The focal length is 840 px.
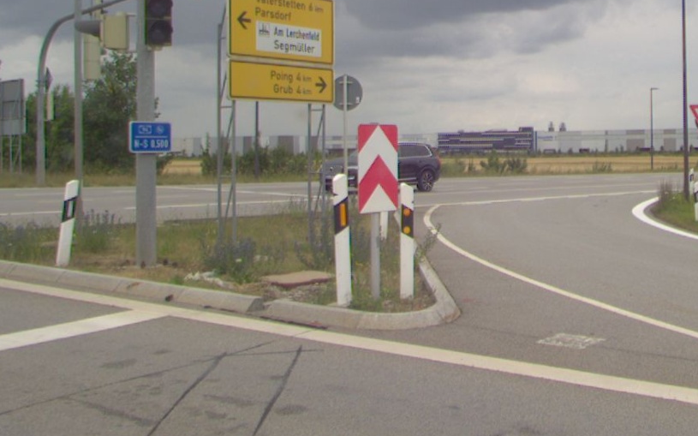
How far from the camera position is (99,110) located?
41494 millimetres

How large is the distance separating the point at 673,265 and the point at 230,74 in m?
6.90

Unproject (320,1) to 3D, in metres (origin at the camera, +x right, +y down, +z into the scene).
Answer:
(-0.45, -3.38, 13.73)

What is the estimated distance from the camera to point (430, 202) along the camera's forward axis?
2449cm

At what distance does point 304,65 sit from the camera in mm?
13573

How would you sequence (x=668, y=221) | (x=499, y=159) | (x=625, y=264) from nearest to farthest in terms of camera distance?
(x=625, y=264), (x=668, y=221), (x=499, y=159)

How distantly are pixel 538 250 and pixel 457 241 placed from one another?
161cm

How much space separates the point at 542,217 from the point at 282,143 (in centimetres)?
2858

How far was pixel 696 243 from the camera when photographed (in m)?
14.8

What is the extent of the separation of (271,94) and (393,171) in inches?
232

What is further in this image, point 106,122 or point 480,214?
point 106,122

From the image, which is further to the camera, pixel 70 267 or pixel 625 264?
pixel 625 264

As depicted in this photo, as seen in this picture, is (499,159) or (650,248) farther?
(499,159)

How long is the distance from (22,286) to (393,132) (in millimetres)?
4310

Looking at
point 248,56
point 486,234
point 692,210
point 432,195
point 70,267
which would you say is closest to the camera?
point 70,267

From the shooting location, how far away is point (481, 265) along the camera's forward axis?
419 inches

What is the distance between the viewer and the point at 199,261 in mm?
10968

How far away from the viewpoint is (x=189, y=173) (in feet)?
124

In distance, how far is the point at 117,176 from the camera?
3501 centimetres

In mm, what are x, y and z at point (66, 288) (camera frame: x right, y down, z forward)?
(-2767, 646, 9220)

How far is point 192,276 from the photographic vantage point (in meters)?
9.09

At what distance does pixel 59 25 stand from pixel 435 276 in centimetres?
2617

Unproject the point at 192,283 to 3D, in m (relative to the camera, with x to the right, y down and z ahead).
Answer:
(-1.48, 0.60, 8.75)
